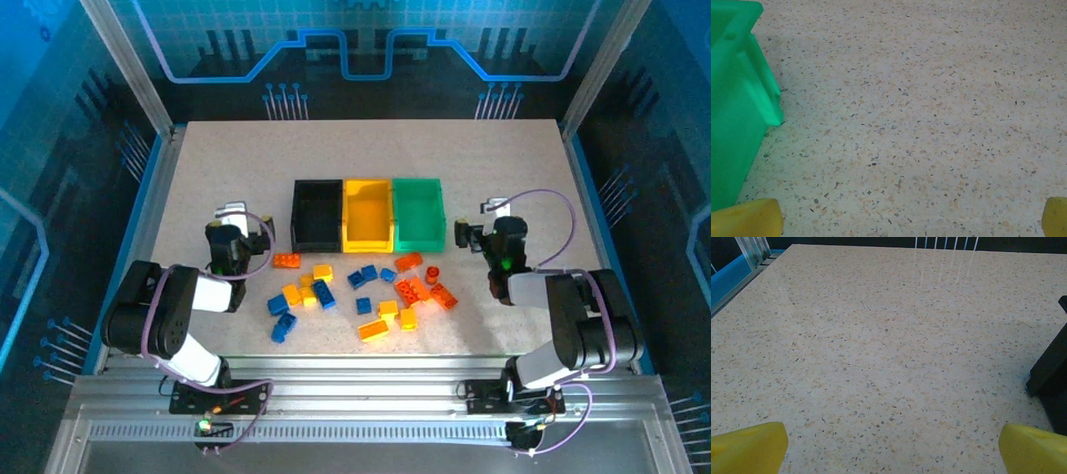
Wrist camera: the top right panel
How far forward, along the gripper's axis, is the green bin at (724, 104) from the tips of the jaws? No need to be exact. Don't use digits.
six centimetres
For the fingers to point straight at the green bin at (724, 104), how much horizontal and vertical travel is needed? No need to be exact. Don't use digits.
ten centimetres left, then two centimetres up
